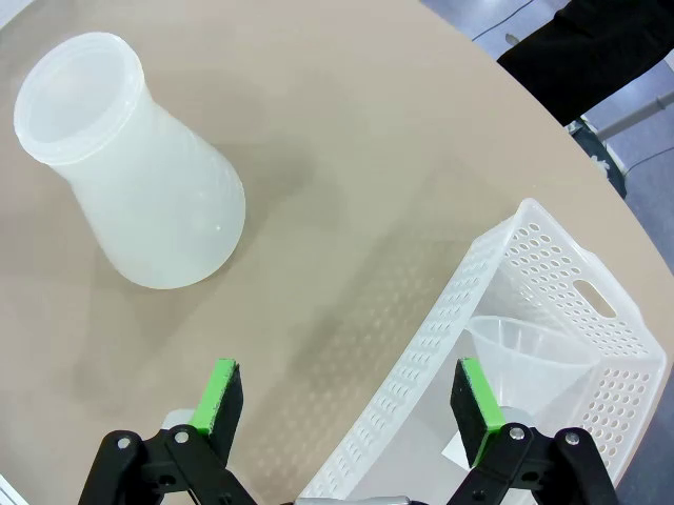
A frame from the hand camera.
| range to the translucent funnel at pixel 526,352 | 11.3 in |
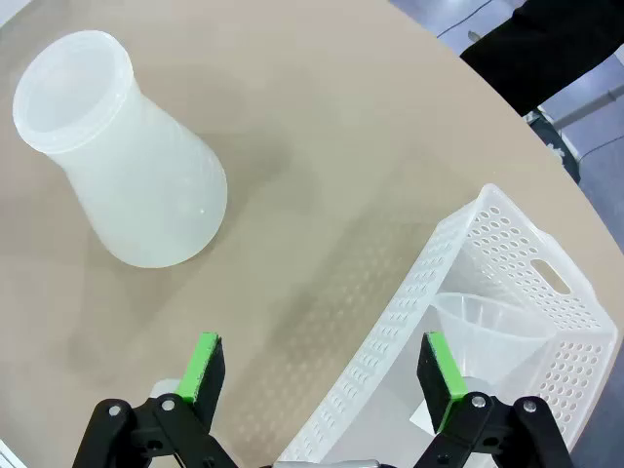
| range to the spot at 82,171 | 4.4 in |
